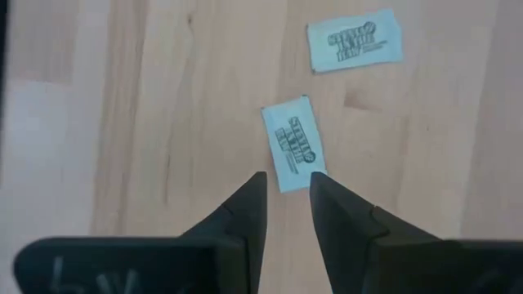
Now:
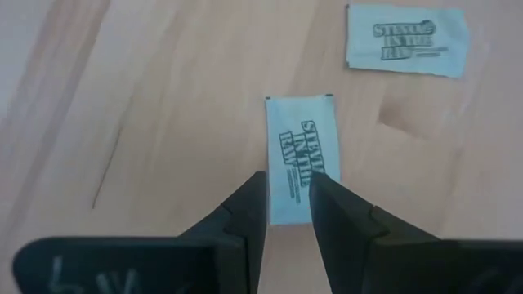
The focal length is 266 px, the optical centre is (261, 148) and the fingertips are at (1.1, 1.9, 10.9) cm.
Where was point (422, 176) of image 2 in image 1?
[382, 140]
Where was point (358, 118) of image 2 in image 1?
[328, 107]
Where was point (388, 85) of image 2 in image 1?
[347, 78]
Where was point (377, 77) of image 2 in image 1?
[337, 74]
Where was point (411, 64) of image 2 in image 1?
[361, 59]
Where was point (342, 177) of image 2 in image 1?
[324, 151]
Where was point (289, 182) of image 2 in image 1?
[287, 162]
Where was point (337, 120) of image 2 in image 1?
[313, 112]
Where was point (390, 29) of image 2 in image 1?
[340, 36]
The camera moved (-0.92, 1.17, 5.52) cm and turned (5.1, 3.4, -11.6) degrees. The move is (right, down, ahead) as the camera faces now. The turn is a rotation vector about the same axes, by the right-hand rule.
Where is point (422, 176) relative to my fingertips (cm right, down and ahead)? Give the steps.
Same point in image 1: (382, 140)
Lens distortion: small
With the camera's turn undone = (382, 140) rotated by (-5.1, -3.4, 11.6) degrees = (361, 186)
Disparity in x = 361 - 422 = -61 px
Pixels from centre = 361 - 261 = 100 px
Depth = (focal length * move right - pixels from centre * move ahead) / disparity = (266 * (-0.92) - 100 * 5.52) / (-61) = (-244.72 - 552) / (-61) = -796.72 / (-61) = 13.1 cm
Right of the camera = (x - centre x) * depth / focal length = (422 - 261) * 13.1 / 266 = 7.9 cm
Down from the camera = (y - centre y) * depth / focal length = (176 - 148) * 13.1 / 266 = 1.4 cm
Offset = (right, down, depth) - fingertips = (7.9, 1.4, 13.1) - (1.1, 1.9, 10.9) = (6.8, -0.5, 2.2) cm
Would the fingertips close on that exact spot? no
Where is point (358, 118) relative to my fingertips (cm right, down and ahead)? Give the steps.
Same point in image 1: (328, 107)
Lens distortion: small
With the camera's turn undone = (328, 107) rotated by (-5.1, -3.4, 11.6) degrees = (315, 144)
Disparity in x = 315 - 358 = -43 px
Pixels from centre = 315 - 261 = 54 px
Depth = (focal length * move right - pixels from centre * move ahead) / disparity = (266 * (-0.92) - 54 * 5.52) / (-43) = (-244.72 - 298.08) / (-43) = -542.8 / (-43) = 12.6 cm
Right of the camera = (x - centre x) * depth / focal length = (358 - 261) * 12.6 / 266 = 4.6 cm
Down from the camera = (y - centre y) * depth / focal length = (118 - 148) * 12.6 / 266 = -1.4 cm
Offset = (right, down, depth) - fingertips = (4.6, -1.4, 12.6) - (1.1, 1.9, 10.9) = (3.5, -3.3, 1.7) cm
Would the fingertips close on that exact spot? no
